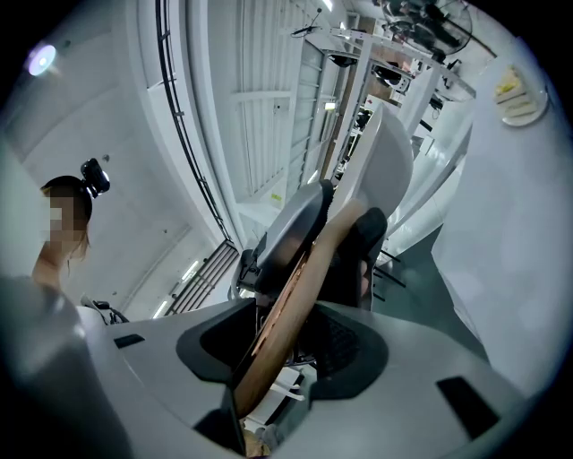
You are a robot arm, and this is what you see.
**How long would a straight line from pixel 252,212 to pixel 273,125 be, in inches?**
70.4 inches

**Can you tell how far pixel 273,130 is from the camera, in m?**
2.356 metres

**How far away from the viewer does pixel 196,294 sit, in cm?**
379.6 centimetres

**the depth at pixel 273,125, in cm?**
226.2 centimetres

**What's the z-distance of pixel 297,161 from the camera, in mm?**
1585 millimetres

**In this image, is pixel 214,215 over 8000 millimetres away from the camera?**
no

